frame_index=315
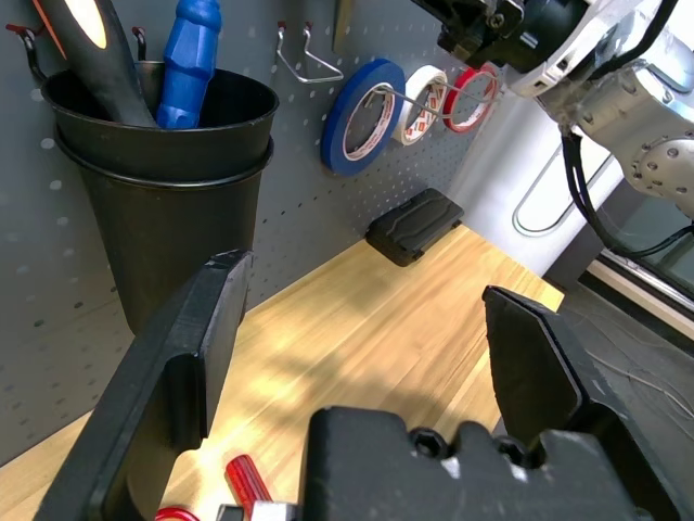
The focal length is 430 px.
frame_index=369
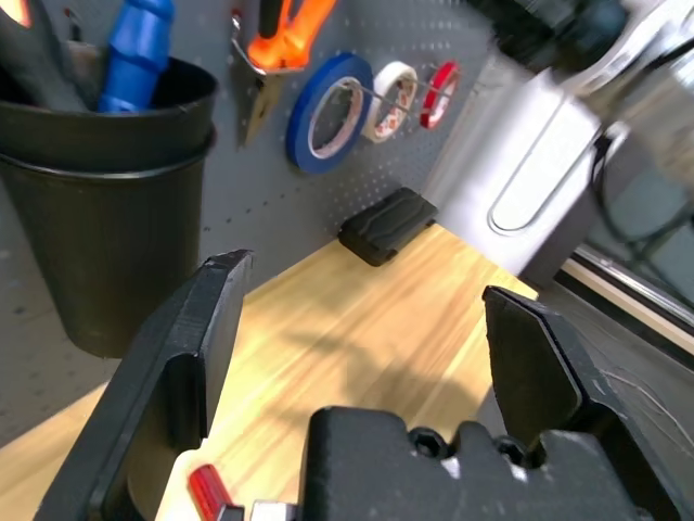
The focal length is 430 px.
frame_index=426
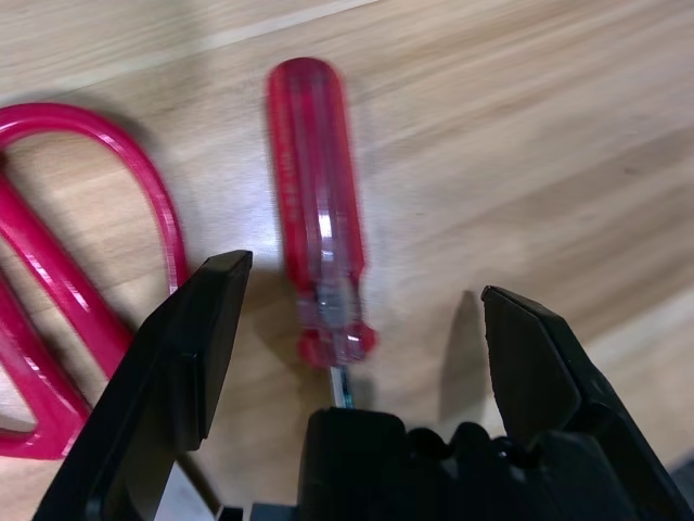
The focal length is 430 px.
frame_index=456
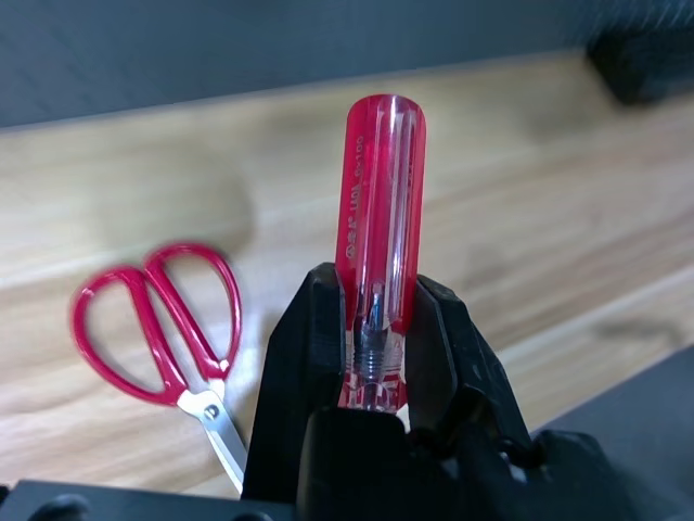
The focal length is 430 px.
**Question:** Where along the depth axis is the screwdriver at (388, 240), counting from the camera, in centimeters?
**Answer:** 11.9

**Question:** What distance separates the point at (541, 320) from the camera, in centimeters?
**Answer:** 30.8

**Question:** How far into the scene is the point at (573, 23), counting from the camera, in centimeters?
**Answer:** 40.7

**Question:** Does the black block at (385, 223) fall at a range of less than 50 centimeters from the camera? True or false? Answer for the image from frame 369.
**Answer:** False.

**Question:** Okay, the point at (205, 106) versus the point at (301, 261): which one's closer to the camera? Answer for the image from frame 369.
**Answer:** point at (205, 106)

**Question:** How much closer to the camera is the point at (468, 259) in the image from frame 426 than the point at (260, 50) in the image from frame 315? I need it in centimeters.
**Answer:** 13.4

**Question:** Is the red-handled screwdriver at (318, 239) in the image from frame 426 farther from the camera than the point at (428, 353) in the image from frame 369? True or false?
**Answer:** False.

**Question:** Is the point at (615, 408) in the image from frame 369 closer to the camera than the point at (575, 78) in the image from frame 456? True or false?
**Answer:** True.

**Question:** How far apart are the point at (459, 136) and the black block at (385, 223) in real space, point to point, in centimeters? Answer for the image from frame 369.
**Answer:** 47.2

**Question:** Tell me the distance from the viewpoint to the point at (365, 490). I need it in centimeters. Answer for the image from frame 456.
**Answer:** 5.4

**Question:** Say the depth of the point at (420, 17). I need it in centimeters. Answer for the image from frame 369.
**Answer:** 46.2

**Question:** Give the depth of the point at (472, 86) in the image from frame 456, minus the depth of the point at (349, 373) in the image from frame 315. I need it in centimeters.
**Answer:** -9.3

